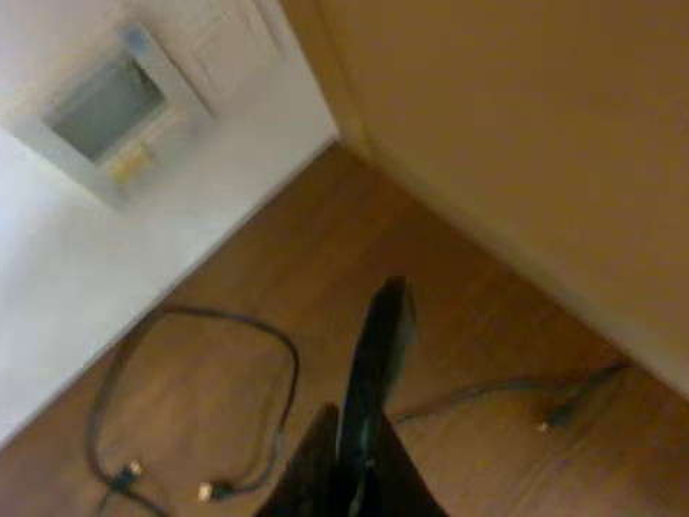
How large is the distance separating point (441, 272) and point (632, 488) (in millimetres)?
242

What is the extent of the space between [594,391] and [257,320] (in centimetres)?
33.2

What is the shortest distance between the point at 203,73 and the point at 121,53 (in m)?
0.07

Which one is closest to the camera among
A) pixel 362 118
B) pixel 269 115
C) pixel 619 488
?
pixel 619 488

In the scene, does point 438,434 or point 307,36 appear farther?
point 307,36

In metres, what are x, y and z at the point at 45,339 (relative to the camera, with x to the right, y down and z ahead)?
(-0.305, 0.083, 0.479)

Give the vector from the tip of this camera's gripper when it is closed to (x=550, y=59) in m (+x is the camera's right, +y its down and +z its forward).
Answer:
(0.111, -0.143, 0.156)

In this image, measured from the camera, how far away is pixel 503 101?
1.021 feet

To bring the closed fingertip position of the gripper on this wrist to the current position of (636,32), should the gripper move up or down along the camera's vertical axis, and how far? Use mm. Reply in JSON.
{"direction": "up", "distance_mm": 134}

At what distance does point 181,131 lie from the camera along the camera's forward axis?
0.43 m

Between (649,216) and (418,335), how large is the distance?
0.764 ft

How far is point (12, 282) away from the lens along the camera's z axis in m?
0.42

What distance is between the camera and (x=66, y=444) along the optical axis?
1.650 ft

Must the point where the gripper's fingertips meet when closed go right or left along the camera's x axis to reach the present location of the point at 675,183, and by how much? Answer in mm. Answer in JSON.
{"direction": "right", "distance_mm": 176}

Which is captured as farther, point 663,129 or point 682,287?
point 682,287

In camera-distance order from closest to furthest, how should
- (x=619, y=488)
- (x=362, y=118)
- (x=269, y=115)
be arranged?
1. (x=619, y=488)
2. (x=269, y=115)
3. (x=362, y=118)

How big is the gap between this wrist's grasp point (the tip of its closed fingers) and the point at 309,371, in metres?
0.38

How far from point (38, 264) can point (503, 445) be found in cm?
44.2

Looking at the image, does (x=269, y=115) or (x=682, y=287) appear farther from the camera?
(x=269, y=115)

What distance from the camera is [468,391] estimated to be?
42.1 centimetres

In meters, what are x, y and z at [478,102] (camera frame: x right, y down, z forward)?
(0.098, -0.113, 0.335)

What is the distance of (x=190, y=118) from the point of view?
430 mm

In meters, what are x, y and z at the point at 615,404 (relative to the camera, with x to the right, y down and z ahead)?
(0.229, 0.124, 0.387)

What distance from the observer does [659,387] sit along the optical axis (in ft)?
1.26

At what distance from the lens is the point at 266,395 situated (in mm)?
469

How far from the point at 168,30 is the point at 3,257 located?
0.774 feet

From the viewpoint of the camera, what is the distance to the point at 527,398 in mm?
407
